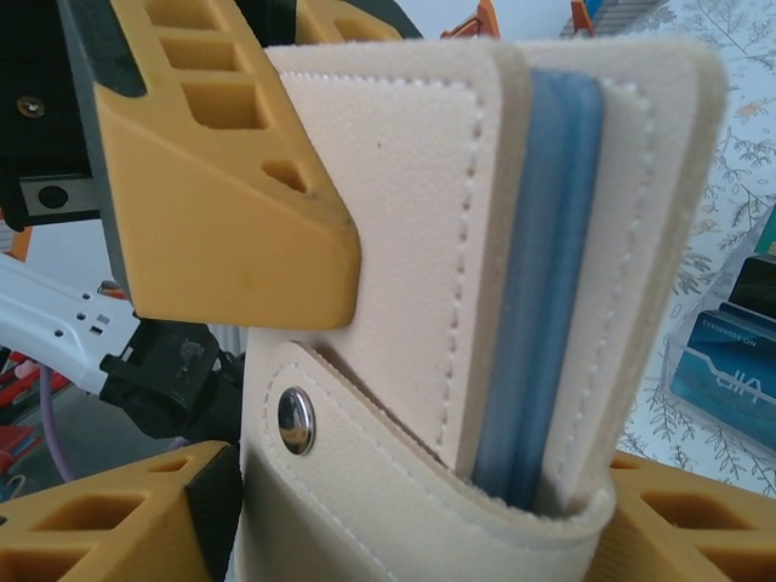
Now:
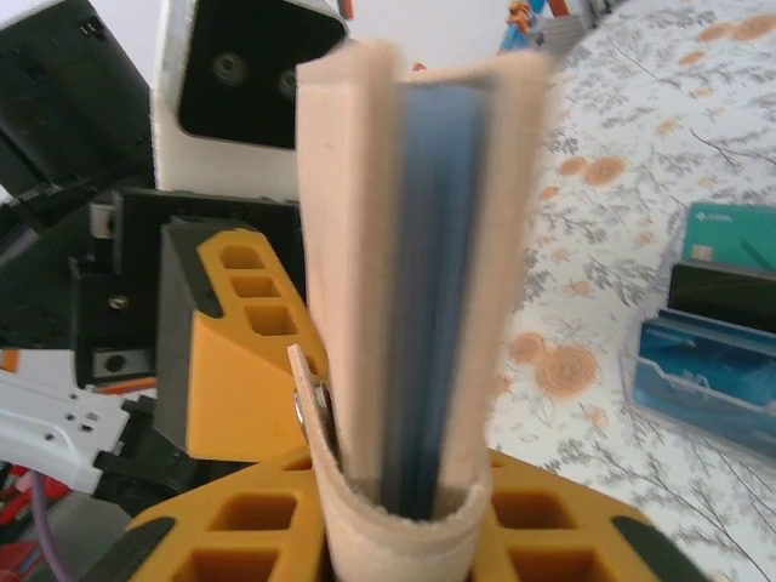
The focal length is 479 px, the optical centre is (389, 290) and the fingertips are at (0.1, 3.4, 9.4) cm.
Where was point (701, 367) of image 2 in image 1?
[756, 369]
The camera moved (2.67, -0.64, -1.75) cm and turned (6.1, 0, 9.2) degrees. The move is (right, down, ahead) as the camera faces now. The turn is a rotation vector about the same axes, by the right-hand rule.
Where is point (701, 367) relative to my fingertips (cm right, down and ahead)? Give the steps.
Same point in image 1: (756, 369)
Lens distortion: small
Corrected for the turn = (756, 369) rotated by (-6.1, 0, -9.2) degrees = (774, 361)
Shift in x = 774 − 701 = 73 px
Pixels from centre = 774 − 389 = 385 px
Depth = (focal length × move right − pixels from centre × move ahead) / shift = (479 × 2.67 − 385 × (-1.75)) / 73 = (1278.93 − (-673.75)) / 73 = 1952.68 / 73 = 26.7 cm
Right of the camera ≈ 17.6 cm
Down from the camera ≈ 4.4 cm
Offset = (right, down, depth) − fingertips = (17.6, 4.4, 26.7) − (0.1, 3.4, 9.4) = (17.5, 1.0, 17.3) cm
Between the fingers? no
